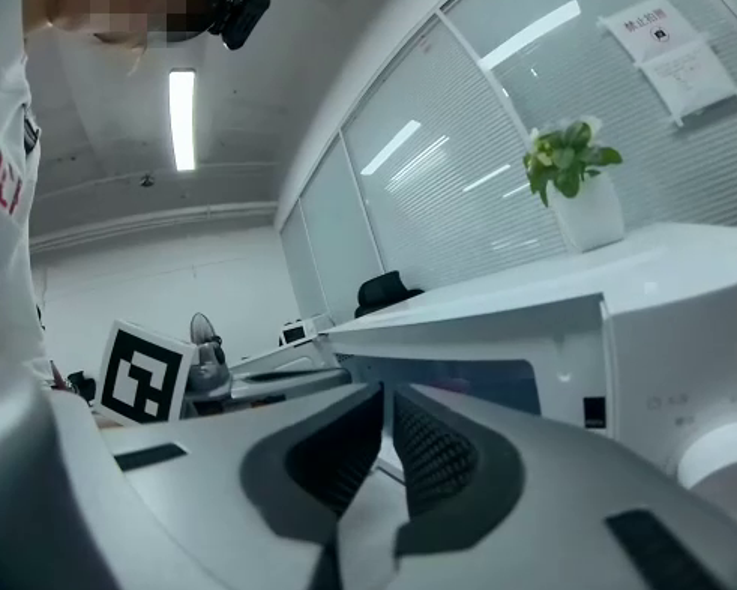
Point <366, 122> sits 1243 mm from the camera.
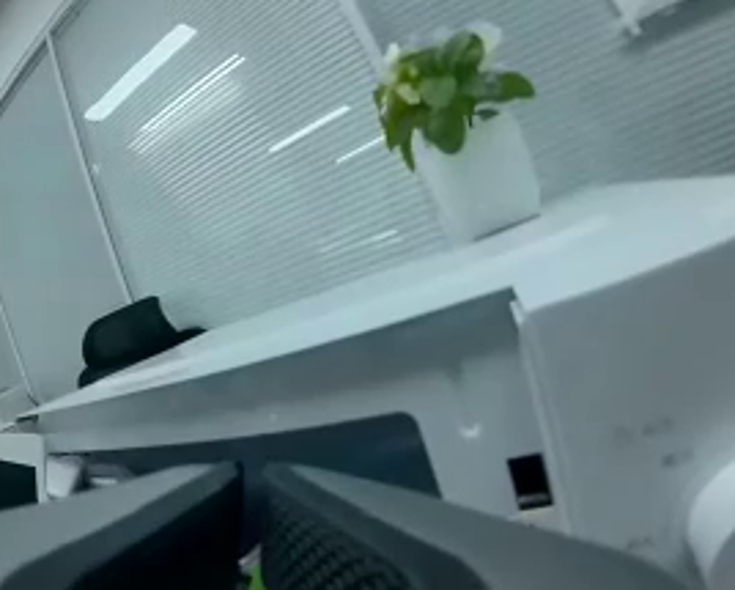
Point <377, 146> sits 936 mm from the camera.
